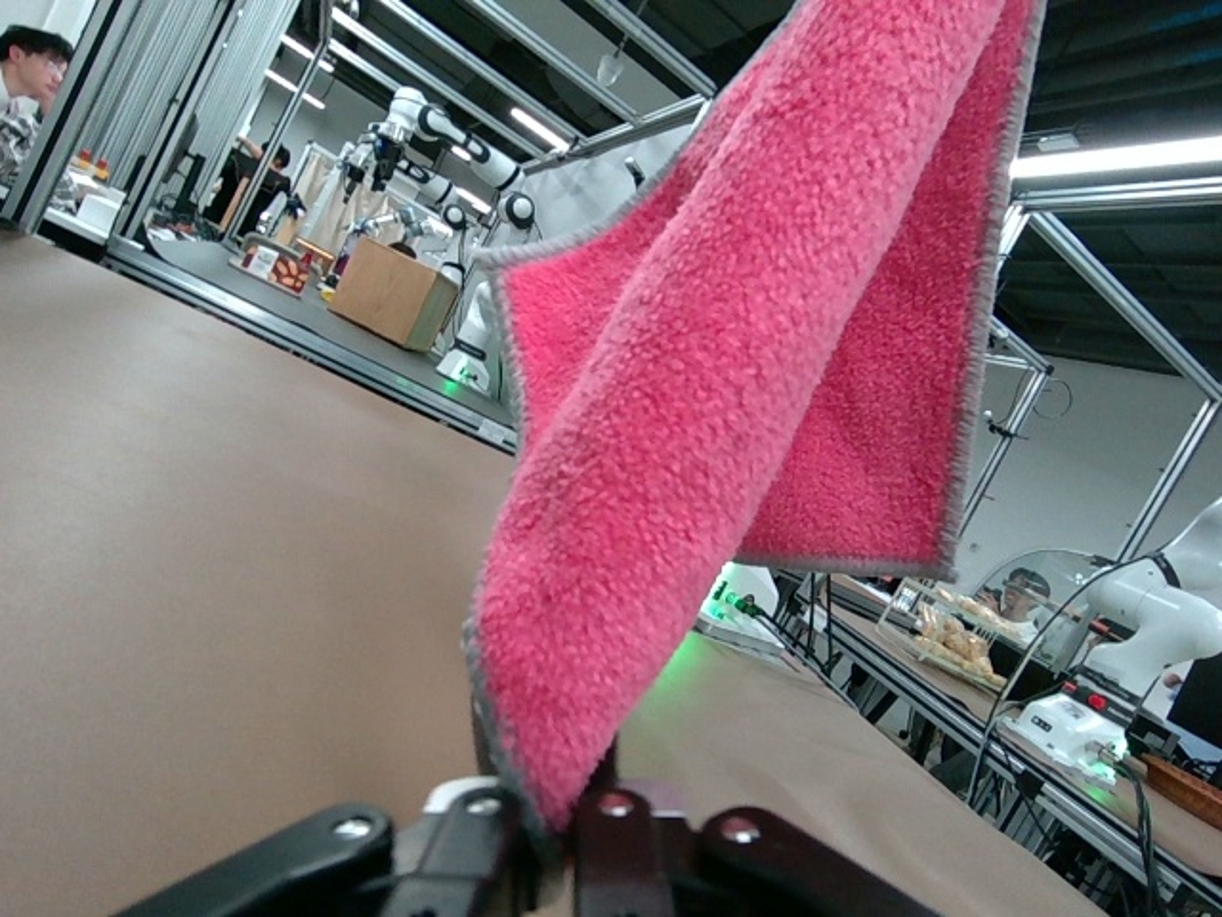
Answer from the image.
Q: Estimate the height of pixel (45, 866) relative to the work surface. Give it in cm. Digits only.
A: 0.0
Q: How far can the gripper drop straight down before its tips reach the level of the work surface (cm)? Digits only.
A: 12.7
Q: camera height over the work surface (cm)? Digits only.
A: 19.8
